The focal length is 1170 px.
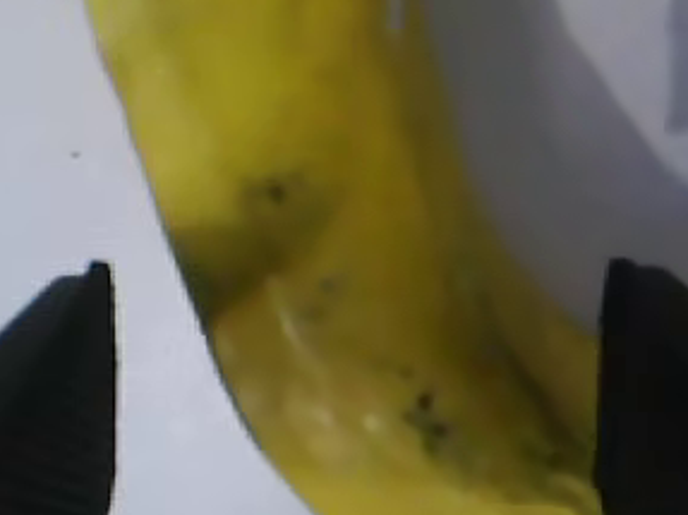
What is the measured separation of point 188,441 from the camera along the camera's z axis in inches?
7.65

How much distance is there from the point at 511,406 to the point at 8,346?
0.059m

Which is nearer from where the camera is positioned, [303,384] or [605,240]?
[303,384]

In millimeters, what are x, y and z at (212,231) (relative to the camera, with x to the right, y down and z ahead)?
(-14, -3, 128)

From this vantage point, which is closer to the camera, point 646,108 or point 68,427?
point 68,427

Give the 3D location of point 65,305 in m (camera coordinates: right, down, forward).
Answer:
(-0.025, 0.004, 0.108)

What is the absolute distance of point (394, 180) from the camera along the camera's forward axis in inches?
4.98

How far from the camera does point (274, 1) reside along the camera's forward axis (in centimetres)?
11.6

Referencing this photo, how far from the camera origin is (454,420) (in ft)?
0.437

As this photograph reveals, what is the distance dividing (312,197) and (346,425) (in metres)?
0.026

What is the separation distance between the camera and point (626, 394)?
111mm

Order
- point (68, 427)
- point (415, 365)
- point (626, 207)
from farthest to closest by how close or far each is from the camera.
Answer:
point (626, 207), point (415, 365), point (68, 427)

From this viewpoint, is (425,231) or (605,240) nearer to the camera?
(425,231)

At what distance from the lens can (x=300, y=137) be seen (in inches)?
4.80

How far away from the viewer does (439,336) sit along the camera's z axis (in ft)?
0.434

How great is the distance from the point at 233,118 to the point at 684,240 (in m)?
0.076

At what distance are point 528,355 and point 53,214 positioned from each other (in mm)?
77

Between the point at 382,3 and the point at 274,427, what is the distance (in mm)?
49

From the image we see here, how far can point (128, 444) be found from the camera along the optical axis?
0.643ft

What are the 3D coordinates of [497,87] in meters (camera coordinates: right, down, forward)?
(0.021, -0.023, 0.160)

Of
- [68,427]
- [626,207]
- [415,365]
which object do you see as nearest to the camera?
[68,427]

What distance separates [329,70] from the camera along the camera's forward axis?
120mm

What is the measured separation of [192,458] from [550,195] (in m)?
0.073
